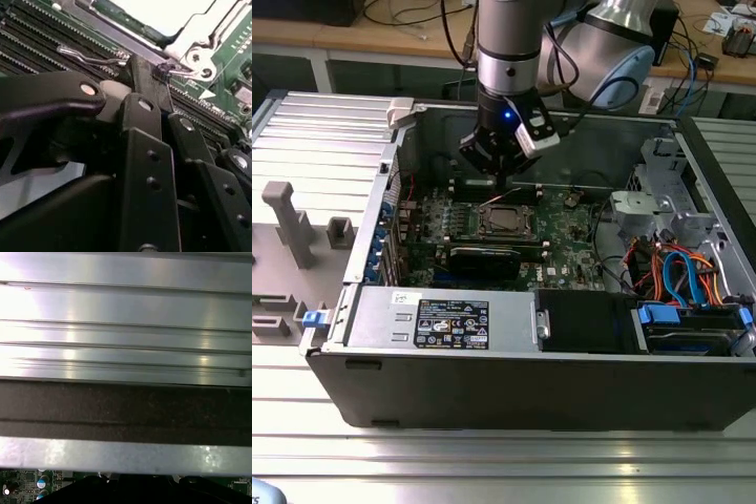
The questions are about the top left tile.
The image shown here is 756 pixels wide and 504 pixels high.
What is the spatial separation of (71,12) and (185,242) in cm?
12.2

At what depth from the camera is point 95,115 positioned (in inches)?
4.29

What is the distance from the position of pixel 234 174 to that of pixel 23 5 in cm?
11.7

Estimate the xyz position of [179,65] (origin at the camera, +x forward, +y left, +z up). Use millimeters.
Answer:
(186, -26, 30)

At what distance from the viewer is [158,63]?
187mm

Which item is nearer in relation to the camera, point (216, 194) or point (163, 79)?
point (216, 194)

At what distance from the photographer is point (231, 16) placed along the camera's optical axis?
0.17 metres

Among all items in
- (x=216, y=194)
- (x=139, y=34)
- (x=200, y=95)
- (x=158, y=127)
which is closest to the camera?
(x=216, y=194)

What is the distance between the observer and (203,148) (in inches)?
4.62

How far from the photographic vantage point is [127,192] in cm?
7.8

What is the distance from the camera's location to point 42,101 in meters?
0.10

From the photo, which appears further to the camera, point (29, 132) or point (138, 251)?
point (29, 132)

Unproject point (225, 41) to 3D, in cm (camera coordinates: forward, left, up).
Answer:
(18.2, -4.8, 4.1)

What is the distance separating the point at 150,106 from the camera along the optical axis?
0.400ft

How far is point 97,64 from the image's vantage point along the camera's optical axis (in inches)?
7.31

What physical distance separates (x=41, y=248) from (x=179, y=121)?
7.1 cm

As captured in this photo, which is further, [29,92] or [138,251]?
[29,92]

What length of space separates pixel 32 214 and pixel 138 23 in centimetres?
12.0

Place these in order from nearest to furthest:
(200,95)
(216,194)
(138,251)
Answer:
(138,251)
(216,194)
(200,95)

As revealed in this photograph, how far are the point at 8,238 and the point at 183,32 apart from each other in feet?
0.43

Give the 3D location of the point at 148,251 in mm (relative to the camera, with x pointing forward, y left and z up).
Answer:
(67, -4, -22)

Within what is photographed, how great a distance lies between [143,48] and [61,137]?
89 mm

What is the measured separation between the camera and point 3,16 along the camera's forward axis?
166 mm
